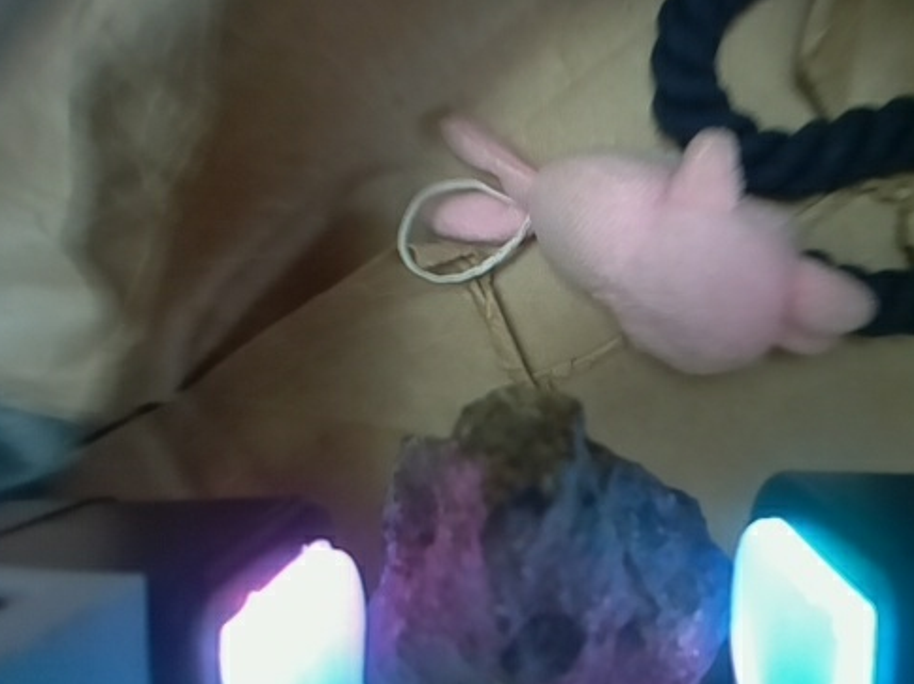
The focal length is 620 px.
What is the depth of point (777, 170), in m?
0.143
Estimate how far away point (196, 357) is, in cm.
16.9
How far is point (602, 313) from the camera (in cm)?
16.7
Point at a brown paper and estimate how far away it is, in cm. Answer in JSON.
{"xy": [225, 142], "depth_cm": 13.6}
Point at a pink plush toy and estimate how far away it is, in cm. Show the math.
Pixel: (669, 242)
Endpoints: (605, 309), (710, 130)
Span in pixels = sqrt((710 - 605)**2 + (309 - 130)**2) = 208 px
Actual span ~ 4.4 cm
Depth = focal length * actual span / span in pixels = 620 * 4.4 / 208 = 13.1 cm
